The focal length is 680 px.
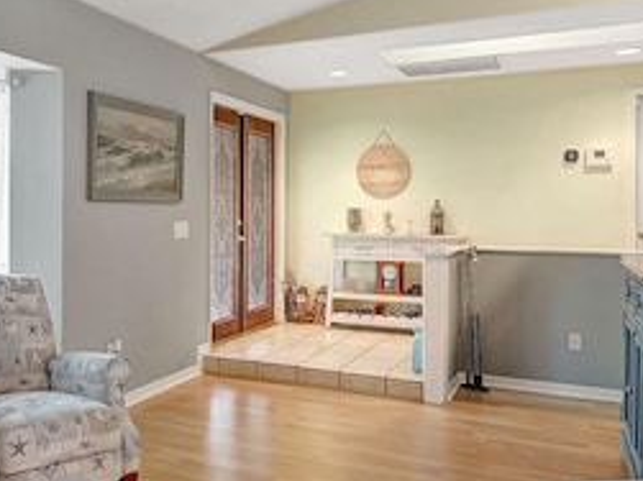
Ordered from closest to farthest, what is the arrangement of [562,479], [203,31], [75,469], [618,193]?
[75,469]
[562,479]
[203,31]
[618,193]

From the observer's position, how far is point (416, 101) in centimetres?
658

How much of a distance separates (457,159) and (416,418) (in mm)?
2793

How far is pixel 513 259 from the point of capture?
5331mm

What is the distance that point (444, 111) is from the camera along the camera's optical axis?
6.51 meters

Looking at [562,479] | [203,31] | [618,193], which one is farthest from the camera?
[618,193]

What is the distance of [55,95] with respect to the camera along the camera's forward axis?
368 centimetres

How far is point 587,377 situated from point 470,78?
268 centimetres

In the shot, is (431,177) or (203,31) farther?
(431,177)

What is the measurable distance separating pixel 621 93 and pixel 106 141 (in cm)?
422

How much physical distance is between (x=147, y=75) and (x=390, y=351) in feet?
9.59

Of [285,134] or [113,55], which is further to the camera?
[285,134]

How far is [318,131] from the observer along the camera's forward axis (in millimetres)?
6836

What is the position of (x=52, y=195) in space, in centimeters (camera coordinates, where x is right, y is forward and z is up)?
(-156, 371, 26)

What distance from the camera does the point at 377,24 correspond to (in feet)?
15.2

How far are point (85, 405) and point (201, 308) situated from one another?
263cm

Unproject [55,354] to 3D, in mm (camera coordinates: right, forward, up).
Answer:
(-1255, 3024, -537)

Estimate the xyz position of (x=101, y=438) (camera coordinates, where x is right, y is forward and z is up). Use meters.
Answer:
(-0.89, 2.62, -0.80)

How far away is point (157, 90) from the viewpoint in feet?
15.1

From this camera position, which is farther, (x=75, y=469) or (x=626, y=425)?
(x=626, y=425)

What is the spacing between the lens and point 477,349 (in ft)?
17.3

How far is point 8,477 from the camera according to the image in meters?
2.35

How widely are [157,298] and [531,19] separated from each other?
2.94m
